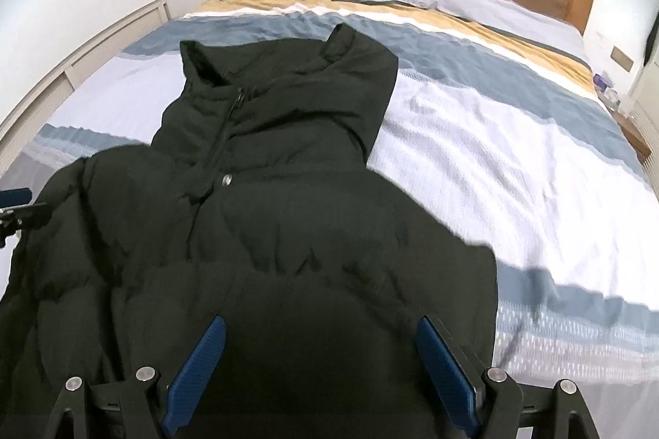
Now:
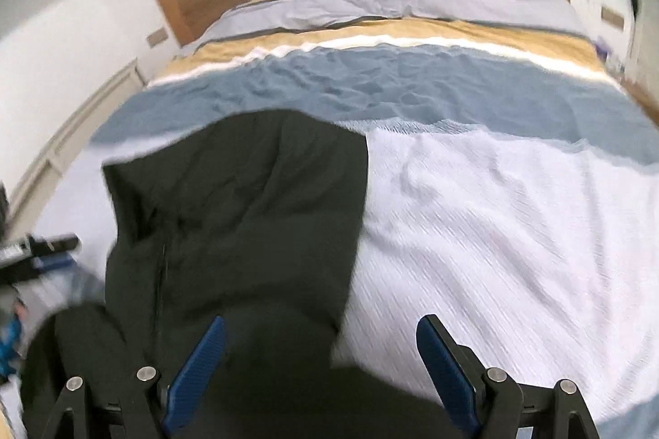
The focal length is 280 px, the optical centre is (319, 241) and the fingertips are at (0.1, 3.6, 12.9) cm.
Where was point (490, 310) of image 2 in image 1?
[468, 177]
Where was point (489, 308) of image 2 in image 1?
[468, 176]
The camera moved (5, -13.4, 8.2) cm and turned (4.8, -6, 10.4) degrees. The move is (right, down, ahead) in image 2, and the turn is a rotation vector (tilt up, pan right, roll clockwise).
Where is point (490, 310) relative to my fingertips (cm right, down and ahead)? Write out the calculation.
Match in image 1: (468, 177)
Lens distortion: too large to triangulate
Depth ~ 18.4 cm
Right of the camera ~ 13.3 cm
Down from the camera ~ 5.4 cm
From the fingertips = (right, down, depth) - fingertips = (13.3, 5.4, 18.4) - (0.1, 3.6, 12.9) = (13.2, 1.8, 5.5) cm
Between the fingers? no
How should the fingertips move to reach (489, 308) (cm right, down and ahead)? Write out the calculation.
Match in image 1: (468, 176)
Lens distortion: too large to triangulate
Depth ~ 18.5 cm
Right of the camera ~ 13.3 cm
Down from the camera ~ 5.2 cm
From the fingertips = (right, down, depth) - fingertips = (13.3, 5.2, 18.5) - (0.1, 3.6, 12.9) = (13.2, 1.6, 5.6) cm
Between the fingers? no
